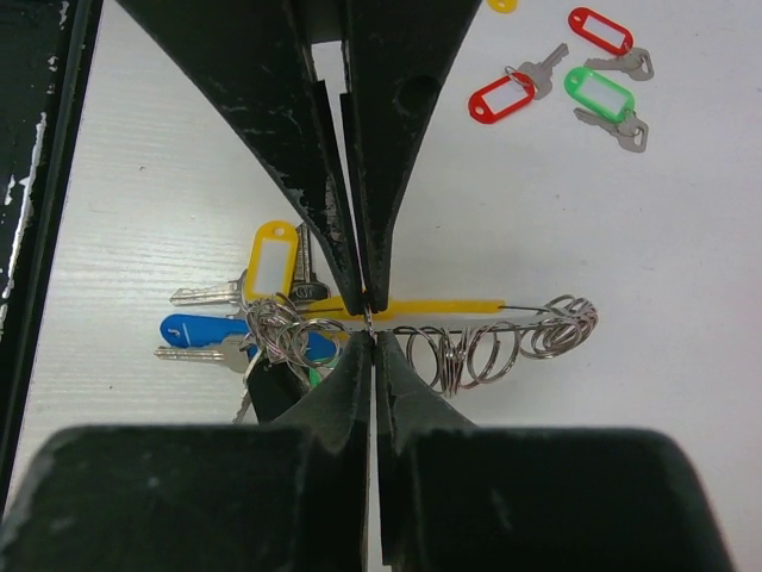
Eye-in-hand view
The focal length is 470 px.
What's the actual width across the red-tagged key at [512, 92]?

2.3 cm

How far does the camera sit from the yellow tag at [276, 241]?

23.8 cm

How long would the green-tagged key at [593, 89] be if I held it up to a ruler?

4.8 cm

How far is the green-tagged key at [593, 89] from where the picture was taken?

30.0 cm

